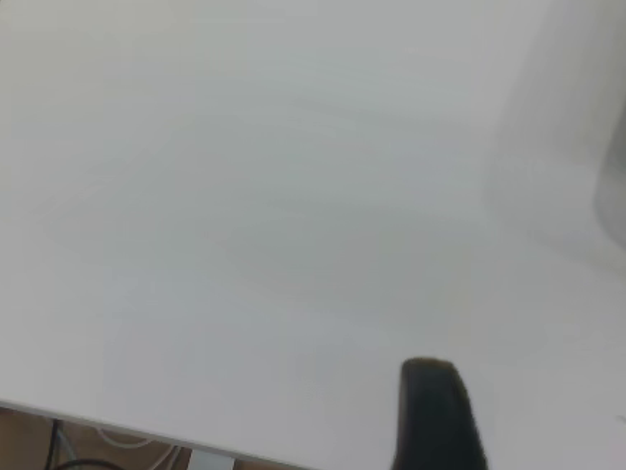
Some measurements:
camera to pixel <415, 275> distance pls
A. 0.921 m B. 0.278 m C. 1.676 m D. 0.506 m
D
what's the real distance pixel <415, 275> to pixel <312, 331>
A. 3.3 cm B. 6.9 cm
B
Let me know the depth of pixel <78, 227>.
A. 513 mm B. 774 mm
A
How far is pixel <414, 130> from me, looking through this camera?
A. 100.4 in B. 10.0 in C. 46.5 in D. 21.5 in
D
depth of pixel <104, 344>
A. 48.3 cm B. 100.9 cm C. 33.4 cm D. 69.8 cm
A
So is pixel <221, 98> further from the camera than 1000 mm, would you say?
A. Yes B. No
B
